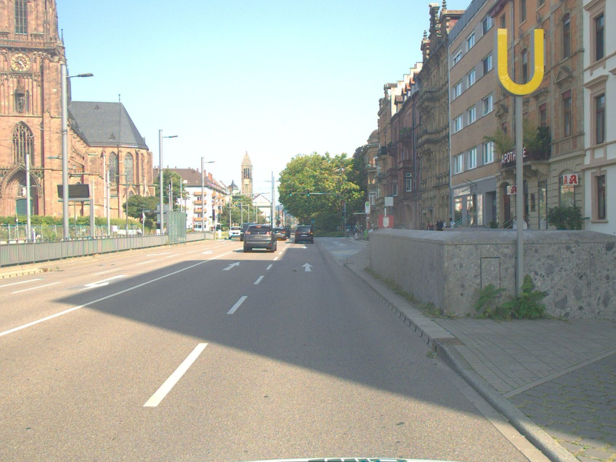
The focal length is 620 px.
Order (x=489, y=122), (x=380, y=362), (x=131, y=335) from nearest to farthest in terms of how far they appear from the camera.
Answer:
1. (x=380, y=362)
2. (x=131, y=335)
3. (x=489, y=122)

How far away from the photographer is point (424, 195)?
6762 cm

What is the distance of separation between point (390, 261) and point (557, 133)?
20003 millimetres

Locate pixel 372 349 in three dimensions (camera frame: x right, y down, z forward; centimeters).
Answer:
(83, 145, 802)

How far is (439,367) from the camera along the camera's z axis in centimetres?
700

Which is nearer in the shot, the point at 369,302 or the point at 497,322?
the point at 497,322

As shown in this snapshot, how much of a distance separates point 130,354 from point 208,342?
114 centimetres

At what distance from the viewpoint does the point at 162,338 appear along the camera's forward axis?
8.75 metres

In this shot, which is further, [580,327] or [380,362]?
[580,327]

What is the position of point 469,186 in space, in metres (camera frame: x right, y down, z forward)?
(13.12, -3.45, 50.06)

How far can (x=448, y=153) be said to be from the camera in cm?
5654

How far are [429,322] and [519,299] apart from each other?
166 cm

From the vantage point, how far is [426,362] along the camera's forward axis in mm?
7284

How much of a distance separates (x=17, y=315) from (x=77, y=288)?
5.41m

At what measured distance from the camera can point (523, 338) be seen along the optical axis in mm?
8074

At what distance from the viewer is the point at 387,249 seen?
673 inches

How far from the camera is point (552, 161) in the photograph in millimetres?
32497

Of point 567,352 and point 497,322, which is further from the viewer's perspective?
point 497,322

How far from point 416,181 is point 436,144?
11.6 meters

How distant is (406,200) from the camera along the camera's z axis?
7351 centimetres

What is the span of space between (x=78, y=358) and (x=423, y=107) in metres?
57.8

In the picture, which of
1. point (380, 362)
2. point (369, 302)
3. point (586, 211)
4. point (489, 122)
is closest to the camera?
point (380, 362)

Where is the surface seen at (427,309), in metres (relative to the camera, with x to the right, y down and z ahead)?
(2.10, 1.31, 10.89)
